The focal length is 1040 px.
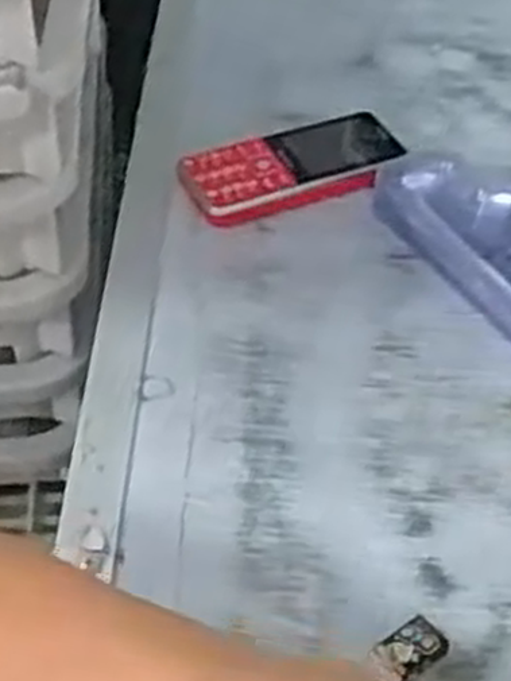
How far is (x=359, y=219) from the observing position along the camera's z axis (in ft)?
1.847

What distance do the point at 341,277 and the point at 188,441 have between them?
0.132 m

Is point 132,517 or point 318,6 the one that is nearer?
point 132,517

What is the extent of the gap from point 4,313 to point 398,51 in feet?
1.007

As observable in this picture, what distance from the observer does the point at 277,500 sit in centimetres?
43.2

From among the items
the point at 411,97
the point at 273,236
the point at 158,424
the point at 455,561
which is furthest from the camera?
the point at 411,97

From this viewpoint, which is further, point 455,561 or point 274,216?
point 274,216

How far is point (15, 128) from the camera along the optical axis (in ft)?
1.660

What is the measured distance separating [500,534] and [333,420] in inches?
3.56

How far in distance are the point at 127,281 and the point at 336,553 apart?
31.2 cm

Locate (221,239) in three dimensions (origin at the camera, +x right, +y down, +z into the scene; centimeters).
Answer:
(-1.8, -5.3, 55.9)

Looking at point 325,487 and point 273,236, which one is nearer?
point 325,487

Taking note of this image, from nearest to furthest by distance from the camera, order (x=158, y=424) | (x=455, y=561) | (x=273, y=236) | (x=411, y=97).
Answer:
(x=455, y=561) < (x=158, y=424) < (x=273, y=236) < (x=411, y=97)

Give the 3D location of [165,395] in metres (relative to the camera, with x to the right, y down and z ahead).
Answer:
(-0.041, 0.025, 0.475)

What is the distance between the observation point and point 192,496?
432mm

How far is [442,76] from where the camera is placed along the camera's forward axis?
0.670 meters

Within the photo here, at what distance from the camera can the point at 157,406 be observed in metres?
0.471

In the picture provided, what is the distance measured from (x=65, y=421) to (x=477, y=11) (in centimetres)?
38.9

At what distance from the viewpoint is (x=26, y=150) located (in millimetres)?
525

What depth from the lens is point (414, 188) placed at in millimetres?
555

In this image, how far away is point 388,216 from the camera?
55.6 centimetres

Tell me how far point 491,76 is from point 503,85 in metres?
0.012

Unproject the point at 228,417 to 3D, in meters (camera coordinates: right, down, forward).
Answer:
(-0.012, 0.035, 0.467)
